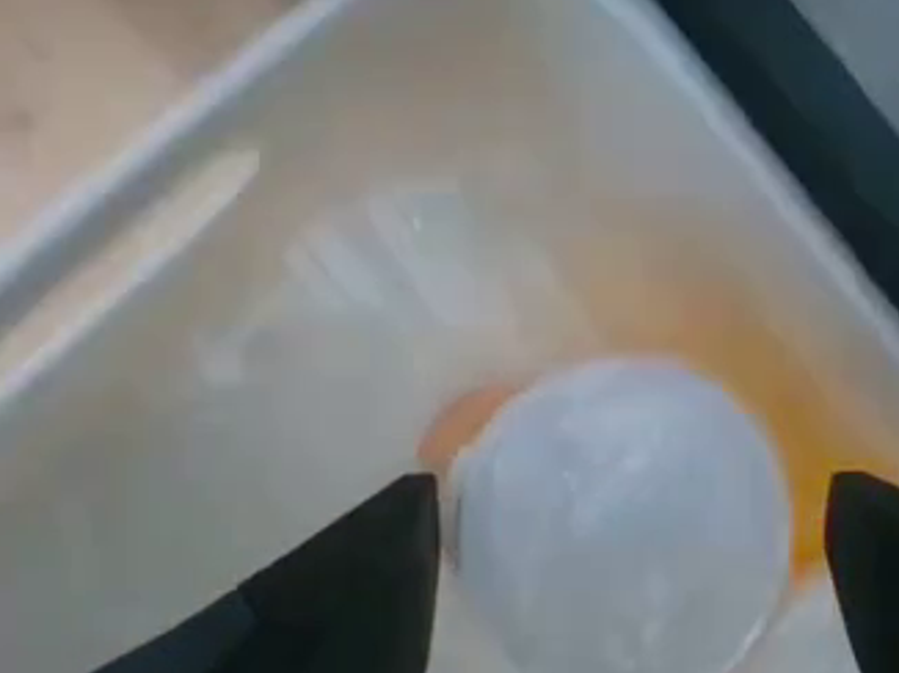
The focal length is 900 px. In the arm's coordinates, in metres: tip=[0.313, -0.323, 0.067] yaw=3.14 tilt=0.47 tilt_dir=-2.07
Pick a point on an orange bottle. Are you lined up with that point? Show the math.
Orange bottle: pixel (624, 530)
Going straight down, the gripper lands at: (630, 535)
Gap right in the picture: about -0.004 m
Gap up in the picture: about 0.001 m
Picture right, in the arm's axes = (cos(yaw), sin(yaw)) = (cos(3.14), sin(3.14)) = (-1.000, 0.002)
Picture up, in the arm's axes = (-sin(yaw), cos(yaw)) = (-0.002, -1.000)
Move = gap right * picture right + gap up * picture up = -0.004 * (-1.000, 0.002) + 0.001 * (-0.002, -1.000) = (0.004, -0.001) m
Target = tip + move = (0.313, -0.323) + (0.004, -0.001) = (0.317, -0.324) m
Distance to move = sqrt(0.004^2 + (-0.001)^2) = 0.004 m
Lined up (within 0.02 m)? 0.004 < 0.02, so yes
